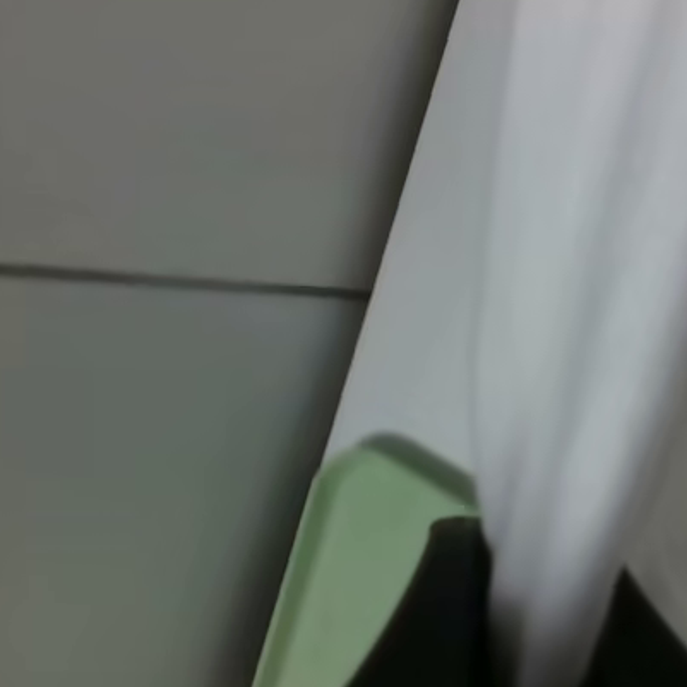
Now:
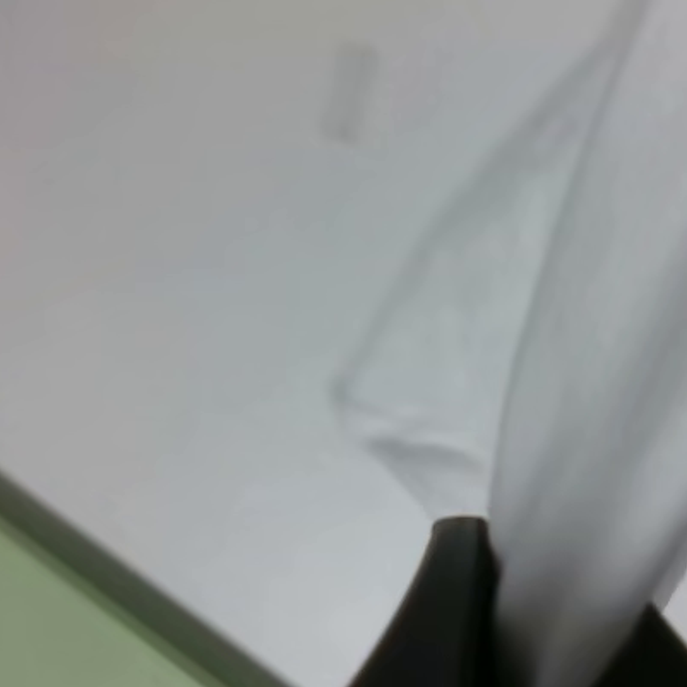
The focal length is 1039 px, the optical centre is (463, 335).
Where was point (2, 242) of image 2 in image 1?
[435, 286]
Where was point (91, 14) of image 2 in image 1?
[482, 98]
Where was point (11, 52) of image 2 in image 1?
[425, 140]
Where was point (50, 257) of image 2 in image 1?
[473, 292]
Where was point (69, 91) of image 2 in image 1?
[472, 161]
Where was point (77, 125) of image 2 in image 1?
[482, 186]
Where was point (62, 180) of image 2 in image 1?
[475, 231]
